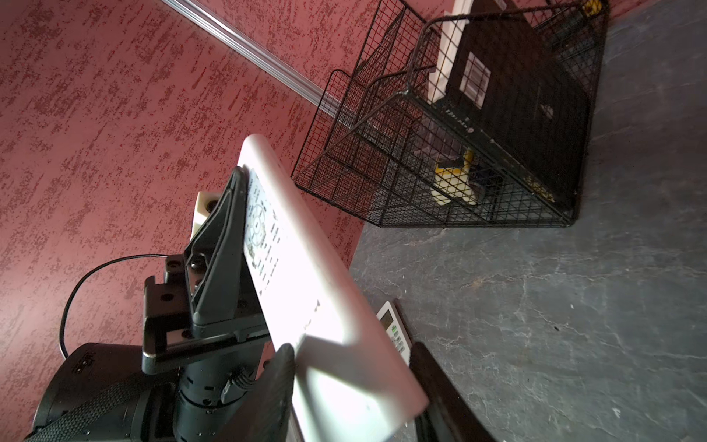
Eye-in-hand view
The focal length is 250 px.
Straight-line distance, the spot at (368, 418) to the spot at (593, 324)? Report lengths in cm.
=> 27.7cm
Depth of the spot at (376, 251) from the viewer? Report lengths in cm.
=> 60.2cm
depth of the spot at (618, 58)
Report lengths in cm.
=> 30.2cm
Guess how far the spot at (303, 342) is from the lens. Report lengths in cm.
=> 9.2cm
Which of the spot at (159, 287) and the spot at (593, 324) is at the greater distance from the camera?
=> the spot at (593, 324)
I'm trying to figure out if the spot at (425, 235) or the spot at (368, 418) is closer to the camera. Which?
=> the spot at (368, 418)
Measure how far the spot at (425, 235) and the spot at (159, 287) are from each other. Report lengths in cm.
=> 41.5cm
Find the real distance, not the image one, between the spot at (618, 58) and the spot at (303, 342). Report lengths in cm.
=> 46.1cm
